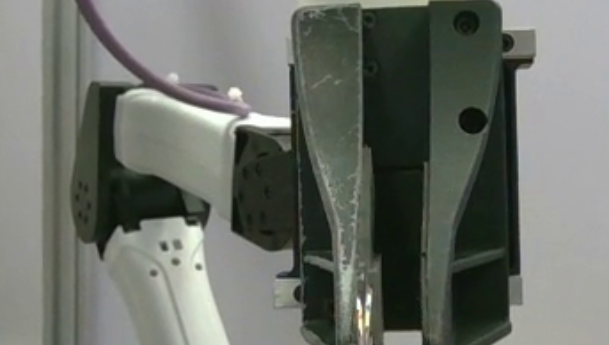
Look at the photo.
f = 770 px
Give me the depth of the point at x=442, y=180. In inches, please.
8.0
Quick one: depth of the point at x=359, y=274? In inches, please.
7.0
does the camera sit more than 20in from the point at x=292, y=0
Yes or no?
Yes
The point at x=588, y=8 and the point at x=412, y=187: which of them is farther from the lens?
point at x=588, y=8
how far away is the point at x=31, y=0 from the point at x=359, y=274
In inches, please.
32.0
If I drew a straight line from the point at x=588, y=8 to the point at x=292, y=0, how long would it be? In inches, please.
10.9
I need to know which is nearer the camera, the point at x=31, y=0 or the point at x=153, y=8.
point at x=153, y=8
